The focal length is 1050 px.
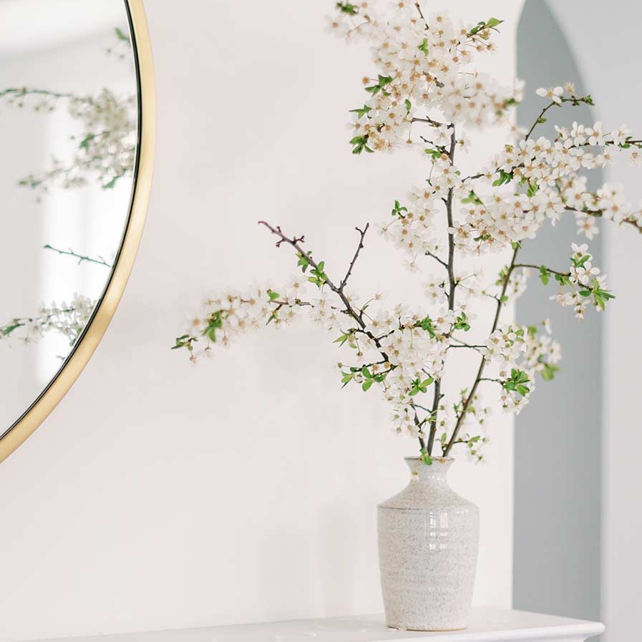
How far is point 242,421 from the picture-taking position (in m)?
1.22

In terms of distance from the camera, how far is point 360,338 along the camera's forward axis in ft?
3.60

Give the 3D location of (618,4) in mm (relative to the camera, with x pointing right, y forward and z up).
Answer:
(609, 2131, 649)

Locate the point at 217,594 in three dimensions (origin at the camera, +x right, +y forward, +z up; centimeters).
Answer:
(-12, 119, -31)

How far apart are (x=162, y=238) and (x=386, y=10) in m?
0.42

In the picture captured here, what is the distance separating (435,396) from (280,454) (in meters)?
0.21

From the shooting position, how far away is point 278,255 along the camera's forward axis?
1244 mm

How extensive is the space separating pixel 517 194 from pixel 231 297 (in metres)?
0.32

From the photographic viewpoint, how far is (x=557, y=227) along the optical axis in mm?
2282

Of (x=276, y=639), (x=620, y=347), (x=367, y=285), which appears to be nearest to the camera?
(x=276, y=639)

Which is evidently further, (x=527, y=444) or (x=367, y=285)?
(x=527, y=444)

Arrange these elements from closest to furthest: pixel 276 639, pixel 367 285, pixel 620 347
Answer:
pixel 276 639
pixel 367 285
pixel 620 347

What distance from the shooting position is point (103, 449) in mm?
1140

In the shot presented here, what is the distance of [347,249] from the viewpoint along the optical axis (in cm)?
129

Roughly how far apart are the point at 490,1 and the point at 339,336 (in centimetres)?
51

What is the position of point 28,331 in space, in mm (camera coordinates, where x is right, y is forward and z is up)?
(-296, 1070, -11)

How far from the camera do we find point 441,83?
107 cm

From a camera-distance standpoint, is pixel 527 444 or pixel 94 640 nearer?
pixel 94 640

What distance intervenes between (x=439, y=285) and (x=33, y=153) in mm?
446

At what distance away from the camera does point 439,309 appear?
126cm

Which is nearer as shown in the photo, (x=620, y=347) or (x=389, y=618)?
(x=389, y=618)

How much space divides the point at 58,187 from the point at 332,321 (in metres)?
0.32

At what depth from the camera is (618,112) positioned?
2161 millimetres
